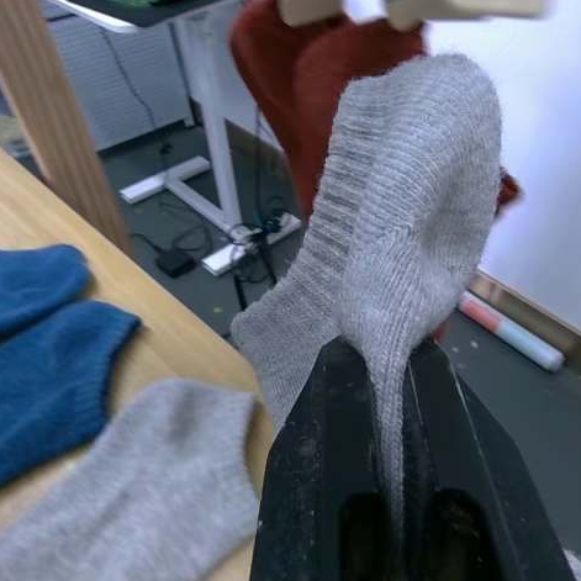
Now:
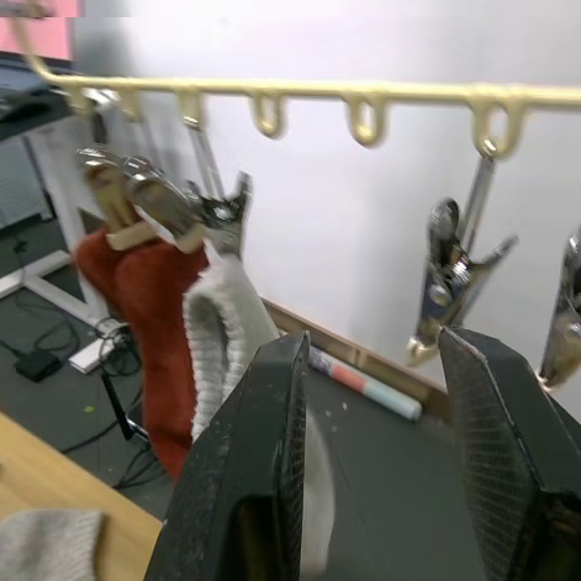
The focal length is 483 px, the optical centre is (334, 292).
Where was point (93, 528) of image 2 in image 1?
[244, 412]
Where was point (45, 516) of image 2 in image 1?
[193, 389]
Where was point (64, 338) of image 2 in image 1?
[199, 240]
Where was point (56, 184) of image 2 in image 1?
[204, 80]
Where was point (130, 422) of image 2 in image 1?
hidden
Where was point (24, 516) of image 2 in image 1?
[172, 384]
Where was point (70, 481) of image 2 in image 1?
[220, 357]
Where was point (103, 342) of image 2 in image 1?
[234, 247]
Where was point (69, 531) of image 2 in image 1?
[219, 410]
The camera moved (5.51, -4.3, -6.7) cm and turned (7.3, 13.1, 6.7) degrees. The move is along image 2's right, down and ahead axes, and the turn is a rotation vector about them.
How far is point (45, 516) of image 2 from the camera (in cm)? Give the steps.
Same point in image 1: (193, 389)
Lens distortion: too large to triangulate
Depth by eye ≈ 28.8 cm
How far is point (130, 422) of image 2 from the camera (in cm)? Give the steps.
Same point in image 1: hidden, so can't triangulate
Depth by eye ≈ 101.0 cm
